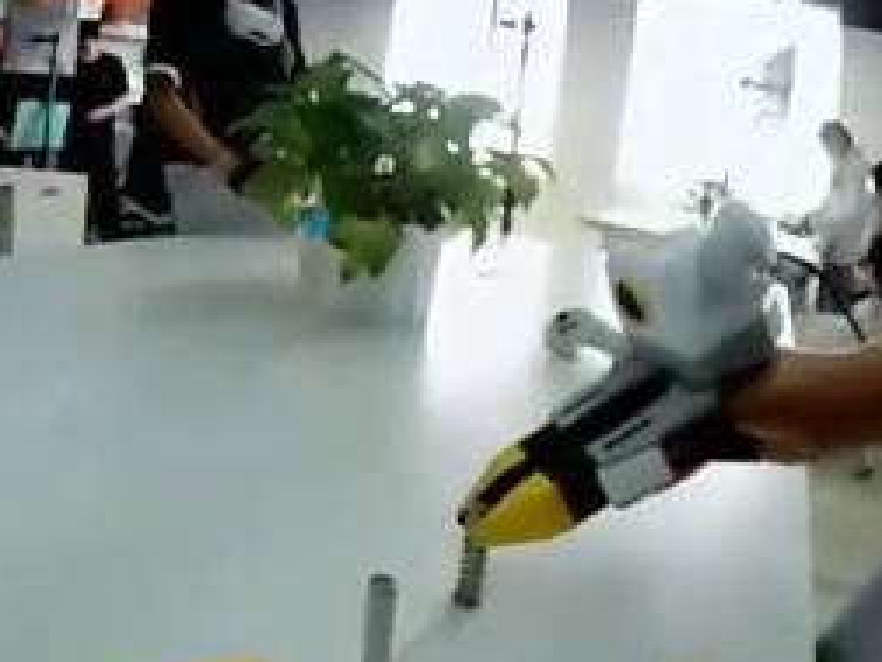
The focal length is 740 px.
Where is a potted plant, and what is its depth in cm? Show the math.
Location: (376, 166)
Endpoints: (292, 83), (443, 230)
Apparent size = sqrt((443 - 292)^2 + (230 - 83)^2) = 211 px
Physical size ≈ 26.1 cm
Distance = focal length * physical size / apparent size = 740 * 26.1 / 211 = 91.5 cm
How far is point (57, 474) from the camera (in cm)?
42.1
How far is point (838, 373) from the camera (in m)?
0.343
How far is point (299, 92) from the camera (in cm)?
85.6
